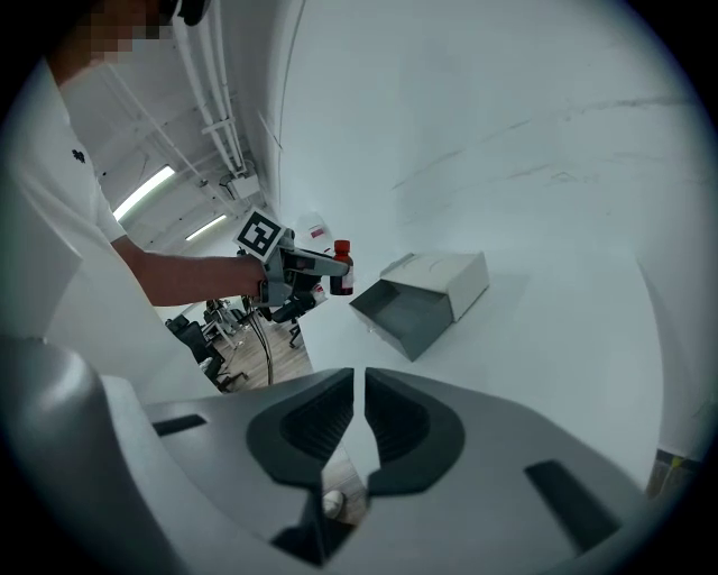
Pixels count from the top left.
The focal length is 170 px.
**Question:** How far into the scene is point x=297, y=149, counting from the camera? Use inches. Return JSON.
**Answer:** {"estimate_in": 42.7}

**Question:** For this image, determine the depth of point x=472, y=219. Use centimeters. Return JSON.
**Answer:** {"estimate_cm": 42.7}

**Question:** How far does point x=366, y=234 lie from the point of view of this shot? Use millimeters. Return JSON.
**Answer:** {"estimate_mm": 983}

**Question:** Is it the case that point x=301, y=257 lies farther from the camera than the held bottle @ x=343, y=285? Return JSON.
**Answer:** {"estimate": false}

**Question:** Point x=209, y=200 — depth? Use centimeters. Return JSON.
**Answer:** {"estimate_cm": 294.3}

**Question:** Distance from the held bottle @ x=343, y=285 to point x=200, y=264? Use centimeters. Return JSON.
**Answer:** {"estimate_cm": 24.1}

